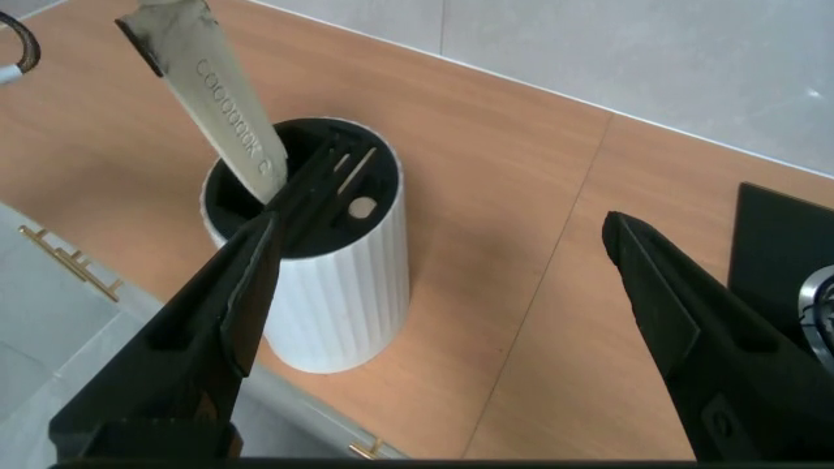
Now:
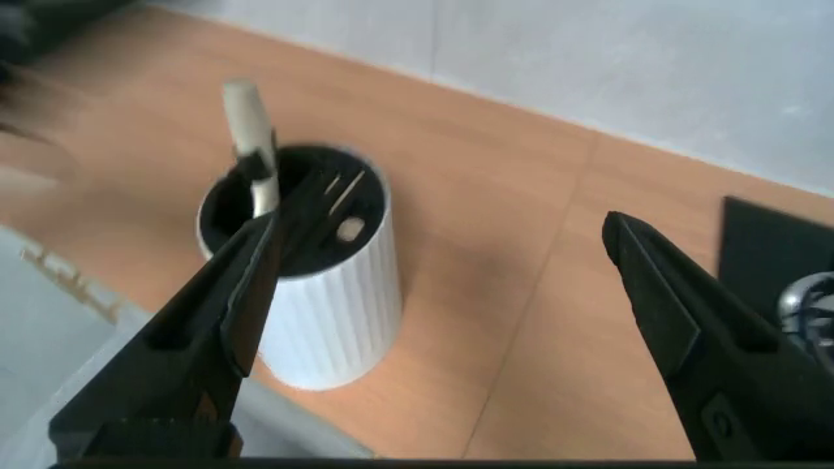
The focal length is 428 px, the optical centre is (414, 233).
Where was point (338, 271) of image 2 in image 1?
[349, 251]
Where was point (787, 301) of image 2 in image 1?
[805, 293]
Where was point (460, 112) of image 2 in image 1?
[470, 92]
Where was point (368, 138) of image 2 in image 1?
[375, 117]
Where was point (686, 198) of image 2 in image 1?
[701, 185]
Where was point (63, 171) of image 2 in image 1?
[61, 146]
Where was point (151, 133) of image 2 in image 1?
[152, 108]
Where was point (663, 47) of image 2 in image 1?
[685, 26]
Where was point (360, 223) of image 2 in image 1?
[371, 203]
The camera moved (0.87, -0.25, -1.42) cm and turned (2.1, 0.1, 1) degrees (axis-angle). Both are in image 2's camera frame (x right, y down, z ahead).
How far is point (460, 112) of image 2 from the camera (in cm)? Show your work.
Same point in image 1: (470, 92)
Lens distortion: small
Corrected for the turn = (470, 92) rotated by (-2.1, -0.1, -1) degrees = (466, 108)
Disparity in x = 466 - 460 = 6 px, too small to triangulate
Depth by eye ≈ 75.3 cm
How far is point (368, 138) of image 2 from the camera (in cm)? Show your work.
Same point in image 1: (375, 117)
Lens distortion: small
Corrected for the turn = (375, 117) rotated by (-2.1, -0.1, -1) degrees = (373, 134)
Disparity in x = 373 - 368 = 5 px, too small to triangulate
Depth by eye ≈ 70.9 cm
